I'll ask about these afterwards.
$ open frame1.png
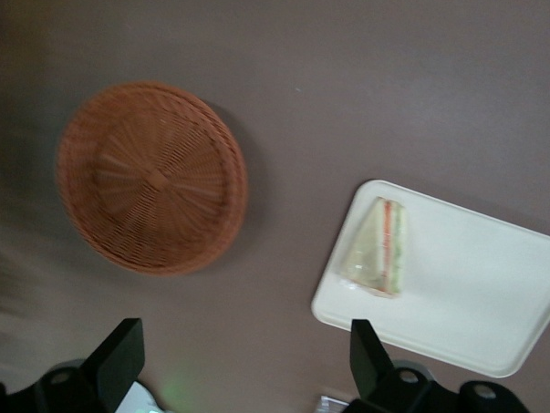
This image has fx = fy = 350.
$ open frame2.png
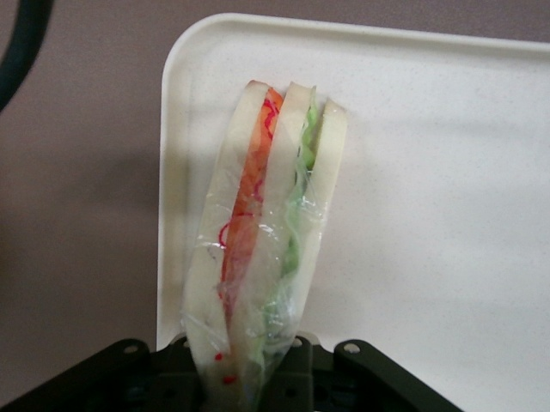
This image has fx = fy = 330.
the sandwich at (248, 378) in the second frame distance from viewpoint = 9.7 centimetres
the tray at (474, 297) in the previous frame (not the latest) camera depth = 58.5 centimetres
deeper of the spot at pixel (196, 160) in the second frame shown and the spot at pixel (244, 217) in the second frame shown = The spot at pixel (196, 160) in the second frame shown
